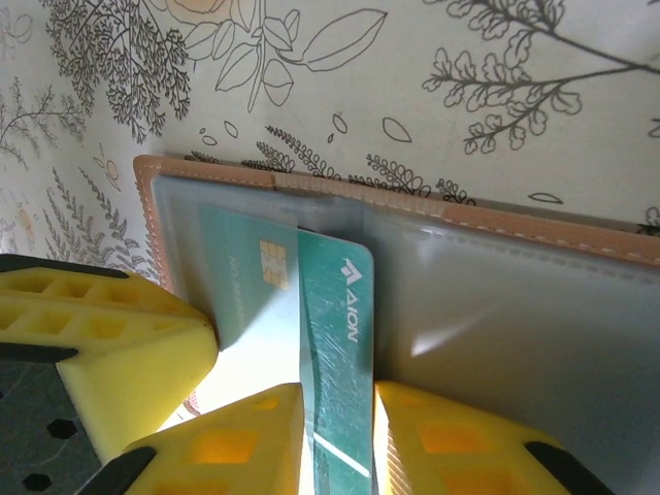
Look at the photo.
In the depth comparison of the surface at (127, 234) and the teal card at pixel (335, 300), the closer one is the teal card at pixel (335, 300).
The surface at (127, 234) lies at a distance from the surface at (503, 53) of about 14.8 cm.
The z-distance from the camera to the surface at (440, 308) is 8.0 cm.
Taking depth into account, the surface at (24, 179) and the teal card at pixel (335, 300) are 21.0 cm apart.
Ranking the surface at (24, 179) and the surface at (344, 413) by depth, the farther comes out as the surface at (24, 179).
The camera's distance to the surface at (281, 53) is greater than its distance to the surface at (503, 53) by 2.5 cm.
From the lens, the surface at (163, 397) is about 10.7 cm away.
